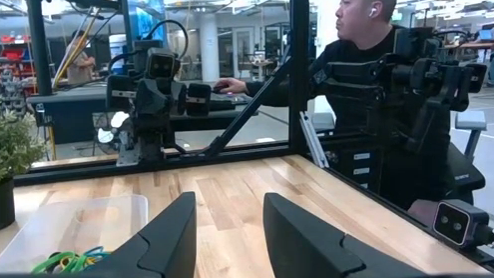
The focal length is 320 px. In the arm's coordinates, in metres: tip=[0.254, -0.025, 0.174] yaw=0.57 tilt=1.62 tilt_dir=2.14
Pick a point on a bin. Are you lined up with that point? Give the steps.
Bin: at (80, 221)
Going straight down, the gripper lands: below the image
Offset right in the image ≈ -0.173 m
Offset up in the image ≈ 0.266 m
Image right, in the arm's axes = (cos(yaw), sin(yaw)) = (cos(0.57), sin(0.57)) = (0.842, 0.540)
Image up, in the arm's axes = (-sin(yaw), cos(yaw)) = (-0.540, 0.842)
Move = offset right × image right + offset up × image up = -0.173 × (0.842, 0.540) + 0.266 × (-0.540, 0.842) = (-0.289, 0.131) m
Goal = tip + move = (0.254, -0.025) + (-0.289, 0.131) = (-0.035, 0.106) m
Length of the move = √((-0.289)² + 0.131²) = 0.317 m
Lined up (within 0.02 m)? 0.317 ≥ 0.02, so no
